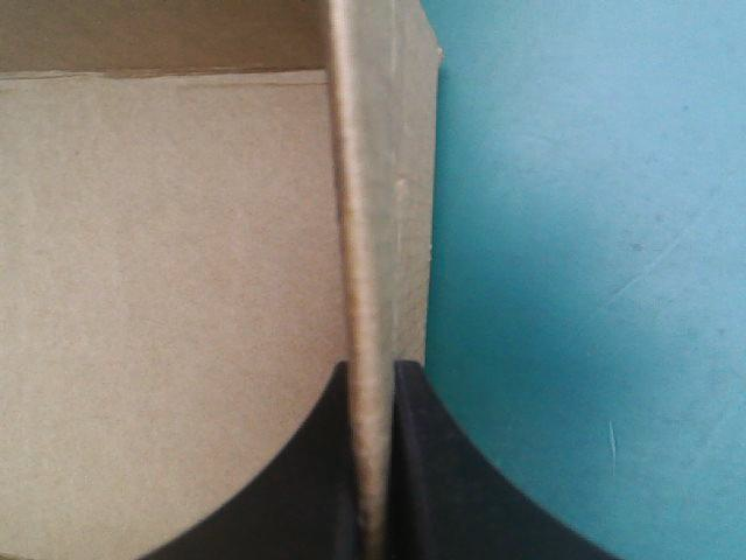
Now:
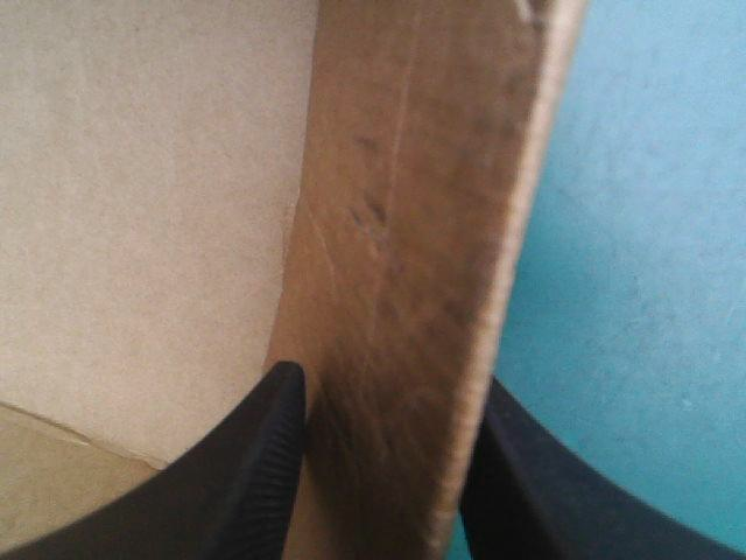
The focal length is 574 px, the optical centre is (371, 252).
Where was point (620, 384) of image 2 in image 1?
hidden
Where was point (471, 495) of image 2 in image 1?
on the gripper
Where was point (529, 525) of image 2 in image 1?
on the gripper
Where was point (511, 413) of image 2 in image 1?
on the gripper
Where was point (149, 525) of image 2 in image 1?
on the gripper
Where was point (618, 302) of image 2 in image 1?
hidden
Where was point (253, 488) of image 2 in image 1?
on the gripper
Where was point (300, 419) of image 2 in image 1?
on the gripper
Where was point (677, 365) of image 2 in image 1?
hidden
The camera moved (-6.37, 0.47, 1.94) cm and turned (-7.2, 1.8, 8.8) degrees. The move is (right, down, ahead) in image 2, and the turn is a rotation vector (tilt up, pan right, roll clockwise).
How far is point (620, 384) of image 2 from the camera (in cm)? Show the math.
Same point in image 1: hidden, so can't triangulate
Estimated depth ≈ 18.1 cm
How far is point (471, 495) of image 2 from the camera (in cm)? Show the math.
Same point in image 1: it moves with the camera, so can't triangulate
Estimated depth ≈ 10.3 cm
